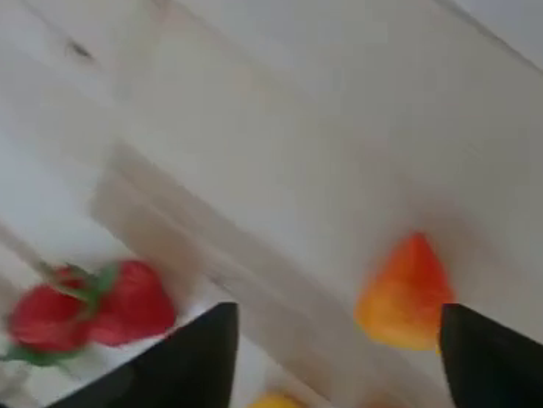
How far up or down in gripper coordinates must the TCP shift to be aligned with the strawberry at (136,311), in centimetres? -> Down 2.9 centimetres
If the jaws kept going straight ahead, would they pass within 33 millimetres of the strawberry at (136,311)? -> No
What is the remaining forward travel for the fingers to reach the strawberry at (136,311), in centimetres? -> 5.8 centimetres
